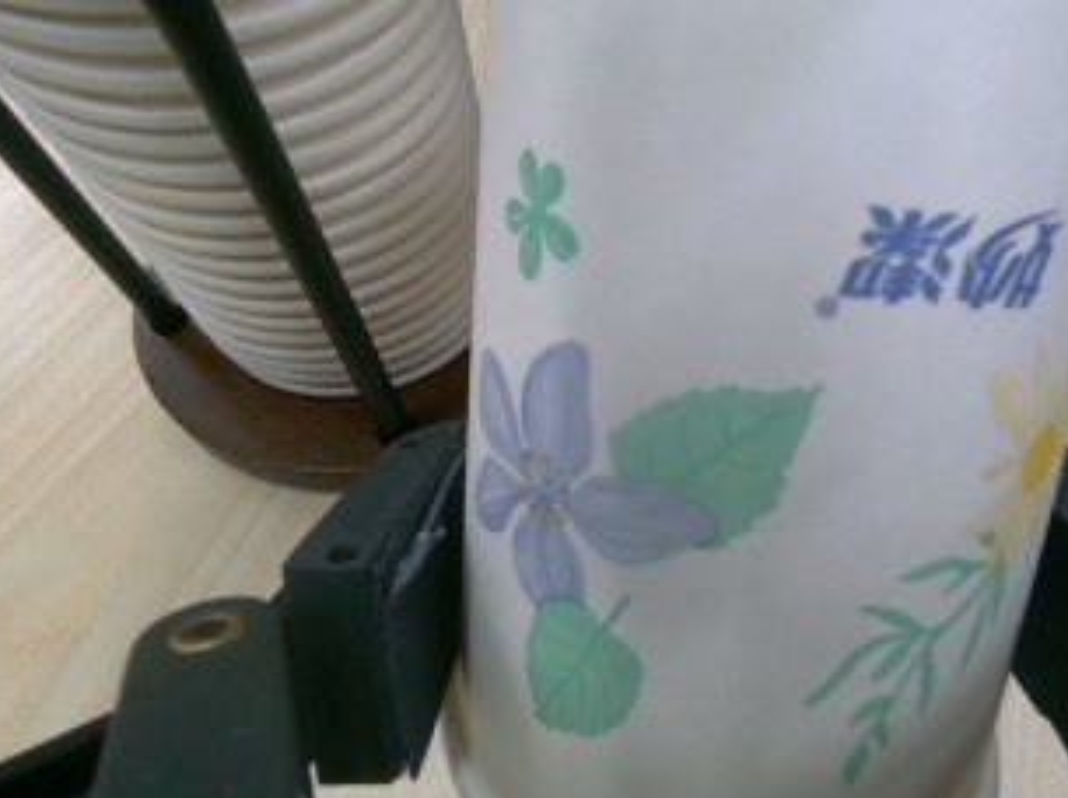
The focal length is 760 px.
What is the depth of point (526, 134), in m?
0.05
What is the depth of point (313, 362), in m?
0.16
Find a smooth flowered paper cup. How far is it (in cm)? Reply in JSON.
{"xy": [807, 183], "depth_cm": 4.3}
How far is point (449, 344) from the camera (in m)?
0.17
